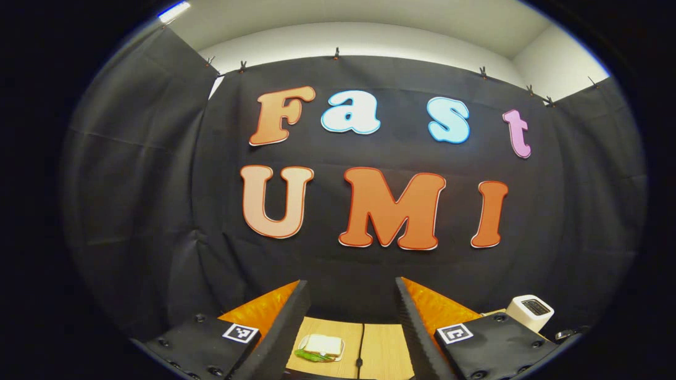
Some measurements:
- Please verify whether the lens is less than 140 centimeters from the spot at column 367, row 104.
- Yes
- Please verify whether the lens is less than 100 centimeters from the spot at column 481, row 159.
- Yes
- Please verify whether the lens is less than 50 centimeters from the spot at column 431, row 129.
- No
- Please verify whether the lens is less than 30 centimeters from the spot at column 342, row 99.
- No
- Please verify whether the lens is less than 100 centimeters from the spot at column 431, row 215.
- Yes
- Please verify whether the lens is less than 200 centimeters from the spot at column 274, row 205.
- Yes
